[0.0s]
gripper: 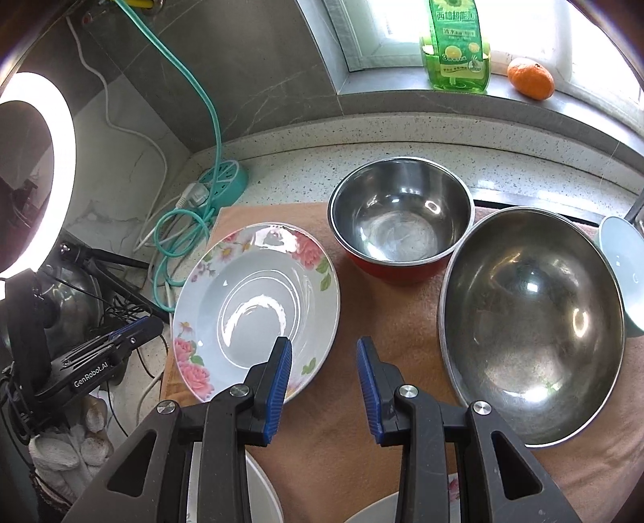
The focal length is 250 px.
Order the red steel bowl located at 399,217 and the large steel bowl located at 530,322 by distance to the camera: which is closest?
large steel bowl
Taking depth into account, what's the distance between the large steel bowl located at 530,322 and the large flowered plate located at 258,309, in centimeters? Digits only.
23.3
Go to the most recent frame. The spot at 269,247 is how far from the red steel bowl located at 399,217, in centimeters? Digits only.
12.6
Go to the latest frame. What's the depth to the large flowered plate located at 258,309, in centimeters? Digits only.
23.5
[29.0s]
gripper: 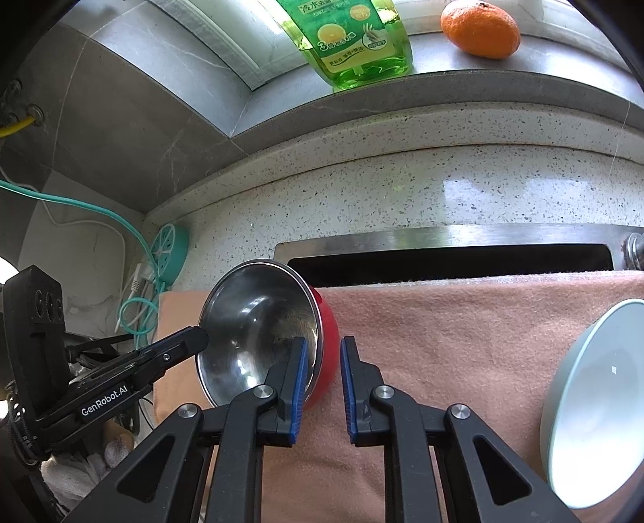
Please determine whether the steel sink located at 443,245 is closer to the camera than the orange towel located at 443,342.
No
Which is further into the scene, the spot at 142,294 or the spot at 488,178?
spot at 142,294
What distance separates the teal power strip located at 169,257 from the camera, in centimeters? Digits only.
35.3
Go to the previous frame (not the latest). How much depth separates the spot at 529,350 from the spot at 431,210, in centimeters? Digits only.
7.3
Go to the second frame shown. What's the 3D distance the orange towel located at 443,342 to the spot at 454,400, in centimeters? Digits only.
4.0
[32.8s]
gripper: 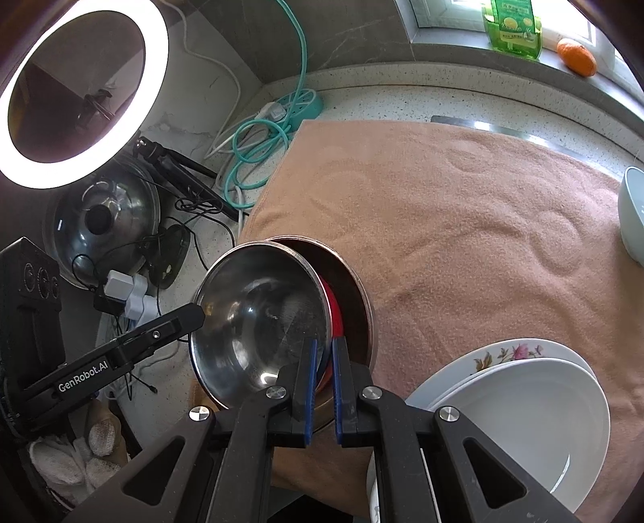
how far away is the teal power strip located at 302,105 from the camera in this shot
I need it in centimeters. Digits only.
36.7
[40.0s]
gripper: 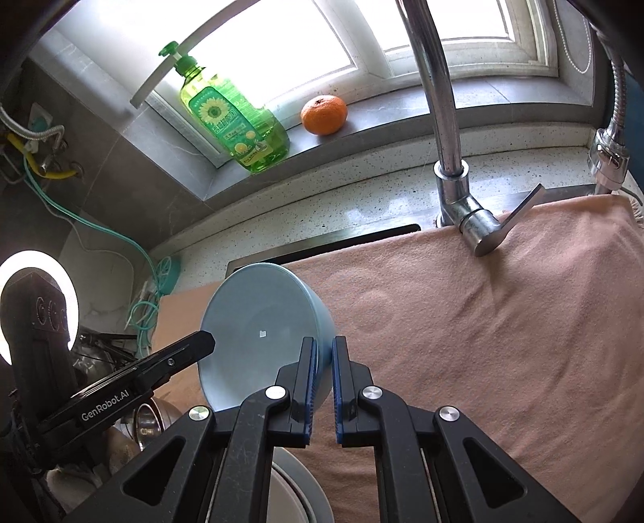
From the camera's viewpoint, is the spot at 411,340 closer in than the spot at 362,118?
Yes
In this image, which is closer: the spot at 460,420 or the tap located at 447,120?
spot at 460,420
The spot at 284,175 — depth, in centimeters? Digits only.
40.7
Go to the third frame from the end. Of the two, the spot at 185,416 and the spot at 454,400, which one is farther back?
spot at 454,400
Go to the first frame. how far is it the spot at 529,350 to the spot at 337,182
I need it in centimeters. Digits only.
30.1
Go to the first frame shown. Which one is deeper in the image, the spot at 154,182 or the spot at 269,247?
spot at 154,182
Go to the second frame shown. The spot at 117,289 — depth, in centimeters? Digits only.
39.5
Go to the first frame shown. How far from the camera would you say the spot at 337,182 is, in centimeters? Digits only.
32.6
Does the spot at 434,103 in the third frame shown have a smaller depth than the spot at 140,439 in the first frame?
No
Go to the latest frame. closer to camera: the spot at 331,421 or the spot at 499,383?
spot at 499,383
